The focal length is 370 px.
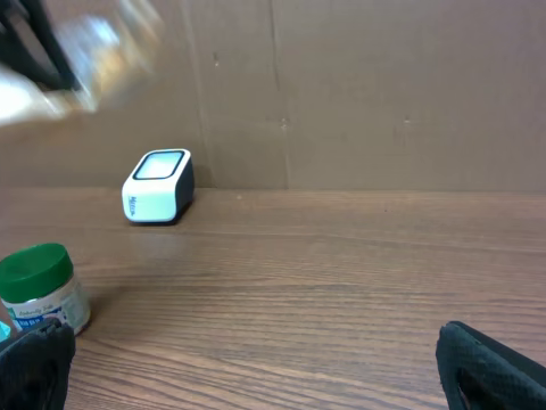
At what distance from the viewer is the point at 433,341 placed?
0.324 m

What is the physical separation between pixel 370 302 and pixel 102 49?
1.080 ft

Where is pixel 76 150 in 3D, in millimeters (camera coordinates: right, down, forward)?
(-414, -114, 762)

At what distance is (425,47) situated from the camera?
508 mm

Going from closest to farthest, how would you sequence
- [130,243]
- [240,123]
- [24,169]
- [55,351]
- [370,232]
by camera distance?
[55,351], [370,232], [130,243], [240,123], [24,169]

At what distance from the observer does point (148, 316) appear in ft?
1.269

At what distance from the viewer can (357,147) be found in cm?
59.2

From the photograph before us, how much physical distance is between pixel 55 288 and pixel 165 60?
16.90 inches

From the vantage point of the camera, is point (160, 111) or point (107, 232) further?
point (160, 111)

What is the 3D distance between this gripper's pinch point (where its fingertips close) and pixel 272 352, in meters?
0.254

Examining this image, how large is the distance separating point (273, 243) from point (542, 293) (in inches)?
11.62

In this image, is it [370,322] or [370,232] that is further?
[370,232]

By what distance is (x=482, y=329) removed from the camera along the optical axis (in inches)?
12.99

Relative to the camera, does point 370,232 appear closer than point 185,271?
No

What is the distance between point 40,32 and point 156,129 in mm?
442

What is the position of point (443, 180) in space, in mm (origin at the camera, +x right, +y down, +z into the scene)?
(263, -38, 578)

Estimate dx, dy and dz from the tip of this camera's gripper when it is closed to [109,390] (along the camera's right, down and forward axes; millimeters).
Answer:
(-135, 122, 212)

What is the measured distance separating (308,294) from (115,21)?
0.553 metres

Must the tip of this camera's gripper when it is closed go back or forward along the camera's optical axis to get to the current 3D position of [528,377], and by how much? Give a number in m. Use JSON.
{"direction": "back", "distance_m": 0.028}

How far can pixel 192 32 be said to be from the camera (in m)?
0.585

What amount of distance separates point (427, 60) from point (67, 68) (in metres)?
0.455

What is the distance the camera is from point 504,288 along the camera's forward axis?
0.374m

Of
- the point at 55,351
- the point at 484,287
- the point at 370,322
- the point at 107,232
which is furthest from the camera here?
the point at 107,232

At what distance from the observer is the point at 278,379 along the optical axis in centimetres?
30.3

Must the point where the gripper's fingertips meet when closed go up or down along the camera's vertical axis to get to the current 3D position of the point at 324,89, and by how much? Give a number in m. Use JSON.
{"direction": "up", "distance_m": 0.212}

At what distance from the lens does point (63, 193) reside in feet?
2.485

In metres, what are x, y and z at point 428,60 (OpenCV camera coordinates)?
(0.215, -0.200, 0.515)
